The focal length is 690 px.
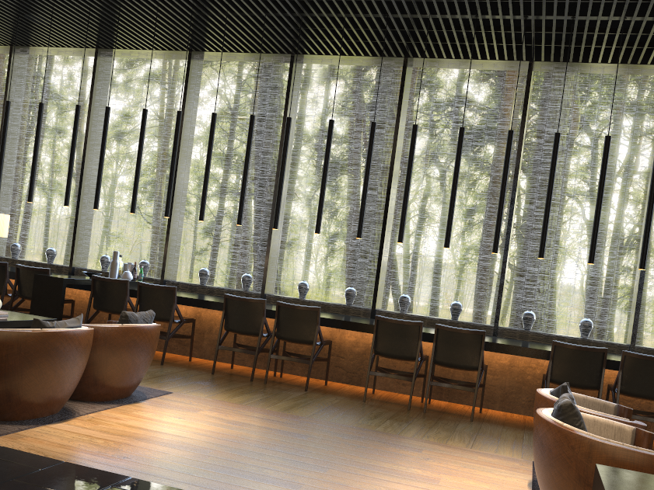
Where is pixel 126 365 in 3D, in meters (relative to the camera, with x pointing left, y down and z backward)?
(1.47, 0.89, -5.01)

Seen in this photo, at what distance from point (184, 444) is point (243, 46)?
6176mm

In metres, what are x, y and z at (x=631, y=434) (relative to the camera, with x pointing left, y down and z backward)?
(-1.59, 0.99, -3.54)

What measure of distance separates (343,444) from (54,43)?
791cm

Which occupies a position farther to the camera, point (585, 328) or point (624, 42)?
point (585, 328)

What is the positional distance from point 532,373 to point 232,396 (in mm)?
3012

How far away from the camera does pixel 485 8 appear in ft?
24.6

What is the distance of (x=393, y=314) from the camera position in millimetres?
8525

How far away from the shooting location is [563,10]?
728cm

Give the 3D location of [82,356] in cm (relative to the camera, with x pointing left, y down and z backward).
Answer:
(157, 72, -440)

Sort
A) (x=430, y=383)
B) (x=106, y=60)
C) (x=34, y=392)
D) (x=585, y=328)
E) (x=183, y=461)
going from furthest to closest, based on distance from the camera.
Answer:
(x=106, y=60) → (x=585, y=328) → (x=430, y=383) → (x=34, y=392) → (x=183, y=461)

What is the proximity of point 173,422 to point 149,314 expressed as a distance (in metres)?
0.99

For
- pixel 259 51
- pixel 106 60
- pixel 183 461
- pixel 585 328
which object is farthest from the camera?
pixel 106 60

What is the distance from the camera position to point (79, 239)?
9.99m

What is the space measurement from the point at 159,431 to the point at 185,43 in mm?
6253

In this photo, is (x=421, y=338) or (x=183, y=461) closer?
(x=183, y=461)

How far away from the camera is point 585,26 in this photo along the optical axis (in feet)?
23.0

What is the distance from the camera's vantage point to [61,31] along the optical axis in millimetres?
9512

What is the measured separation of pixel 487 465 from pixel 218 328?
4033mm

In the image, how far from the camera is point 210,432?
454 centimetres

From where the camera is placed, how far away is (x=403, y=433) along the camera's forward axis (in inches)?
206

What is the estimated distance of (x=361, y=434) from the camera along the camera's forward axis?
16.5ft

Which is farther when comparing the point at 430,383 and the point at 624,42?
the point at 624,42
